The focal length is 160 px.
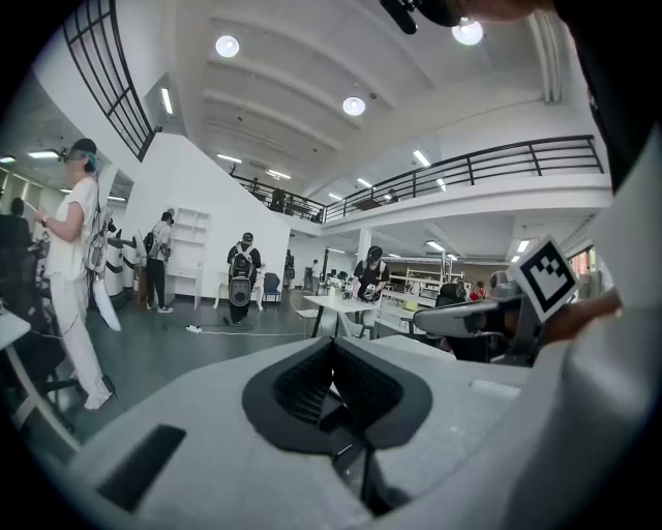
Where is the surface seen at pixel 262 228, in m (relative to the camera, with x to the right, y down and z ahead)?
(-1.706, -0.796, 3.547)

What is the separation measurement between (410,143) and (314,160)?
4.403m

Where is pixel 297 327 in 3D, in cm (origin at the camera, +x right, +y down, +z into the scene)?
(-65.6, 123.5, 272.6)

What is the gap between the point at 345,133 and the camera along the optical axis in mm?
5100

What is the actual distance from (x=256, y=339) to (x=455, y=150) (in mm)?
5377

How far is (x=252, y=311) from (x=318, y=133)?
6.560 m

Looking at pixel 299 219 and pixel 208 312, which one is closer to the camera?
pixel 208 312

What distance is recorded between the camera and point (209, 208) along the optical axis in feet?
9.075

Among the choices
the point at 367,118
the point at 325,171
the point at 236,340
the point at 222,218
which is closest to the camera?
the point at 236,340

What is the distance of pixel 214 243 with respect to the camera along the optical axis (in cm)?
289.3

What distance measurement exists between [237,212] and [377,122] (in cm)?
552.7

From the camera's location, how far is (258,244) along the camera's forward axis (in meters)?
3.502

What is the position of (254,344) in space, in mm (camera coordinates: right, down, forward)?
(-1070, 1146, 1872)

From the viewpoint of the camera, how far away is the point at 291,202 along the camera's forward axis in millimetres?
5762

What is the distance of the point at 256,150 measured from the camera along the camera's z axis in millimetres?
5925

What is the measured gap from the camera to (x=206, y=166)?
260.9cm

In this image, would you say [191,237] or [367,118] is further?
[367,118]

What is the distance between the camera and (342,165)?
6023 millimetres

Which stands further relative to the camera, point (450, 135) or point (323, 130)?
point (323, 130)

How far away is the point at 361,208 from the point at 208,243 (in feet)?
14.907

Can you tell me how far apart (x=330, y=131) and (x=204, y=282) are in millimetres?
6544

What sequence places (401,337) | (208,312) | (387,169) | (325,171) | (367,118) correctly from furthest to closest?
1. (325,171)
2. (387,169)
3. (367,118)
4. (208,312)
5. (401,337)

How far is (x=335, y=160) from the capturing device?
633.5 centimetres
